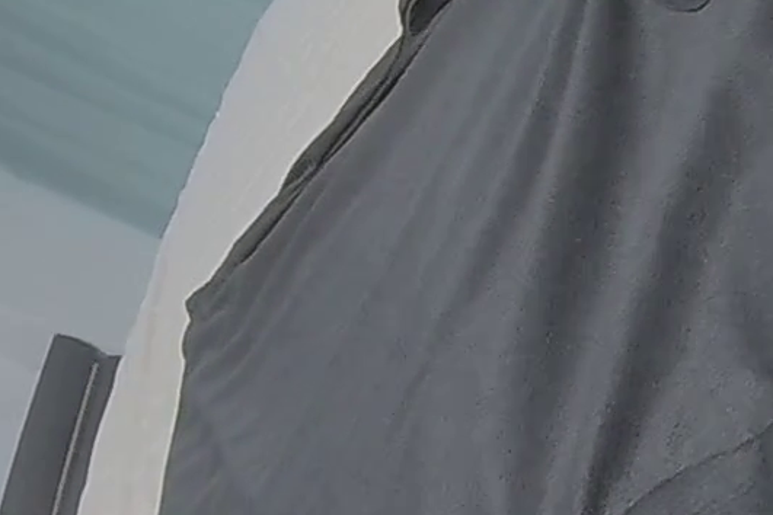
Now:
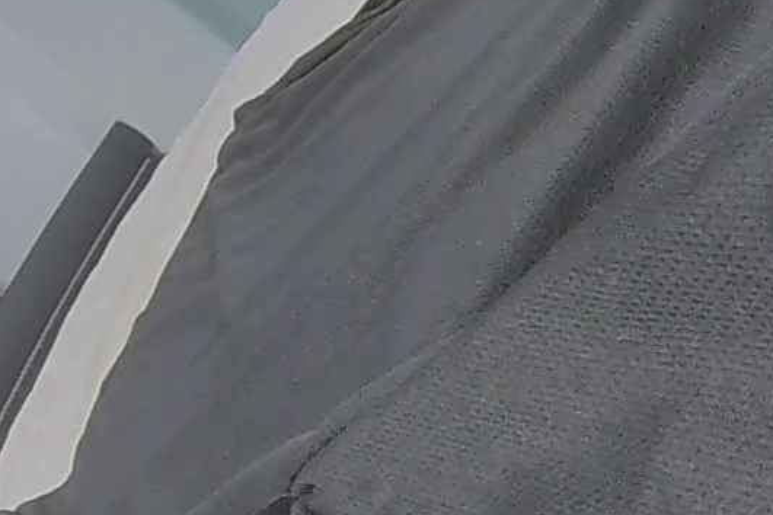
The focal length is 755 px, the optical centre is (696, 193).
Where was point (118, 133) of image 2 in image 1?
[60, 346]
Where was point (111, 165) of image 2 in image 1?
[62, 380]
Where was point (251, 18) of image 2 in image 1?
[164, 201]
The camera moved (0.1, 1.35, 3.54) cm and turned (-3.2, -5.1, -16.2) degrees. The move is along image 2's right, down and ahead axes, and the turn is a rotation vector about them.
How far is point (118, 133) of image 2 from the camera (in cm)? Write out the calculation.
In image 1: (60, 346)
Lens distortion: too large to triangulate
Estimated depth: about 203.1 cm
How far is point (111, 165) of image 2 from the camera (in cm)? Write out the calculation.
In image 1: (62, 380)
Lens distortion: too large to triangulate
Estimated depth: about 199.7 cm
